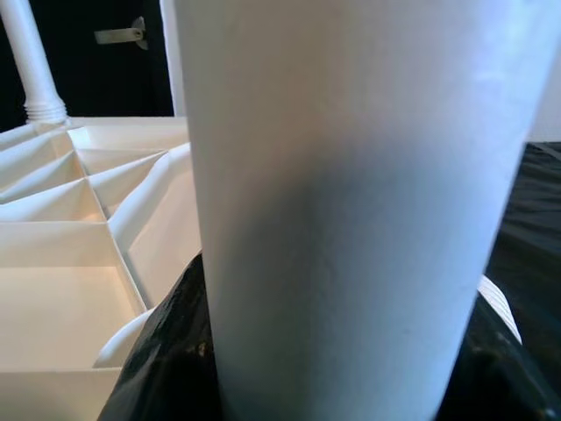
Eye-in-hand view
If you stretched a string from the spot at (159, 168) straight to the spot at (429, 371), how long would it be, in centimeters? 34.2 centimeters
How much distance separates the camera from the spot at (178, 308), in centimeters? 6.5 centimeters
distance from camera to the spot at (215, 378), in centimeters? 6.1 centimeters
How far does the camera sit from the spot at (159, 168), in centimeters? 35.7 centimeters
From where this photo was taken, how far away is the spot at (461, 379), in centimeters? 5.7 centimeters
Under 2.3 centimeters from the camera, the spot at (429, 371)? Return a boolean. False
